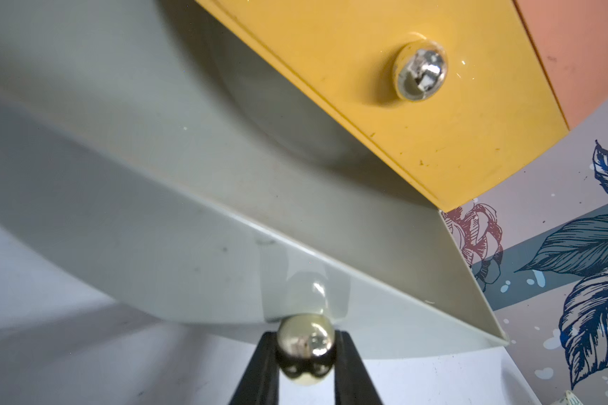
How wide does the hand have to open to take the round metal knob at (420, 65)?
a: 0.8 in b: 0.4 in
a: 0.8 in
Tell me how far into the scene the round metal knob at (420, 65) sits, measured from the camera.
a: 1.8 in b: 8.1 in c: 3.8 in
c: 3.8 in
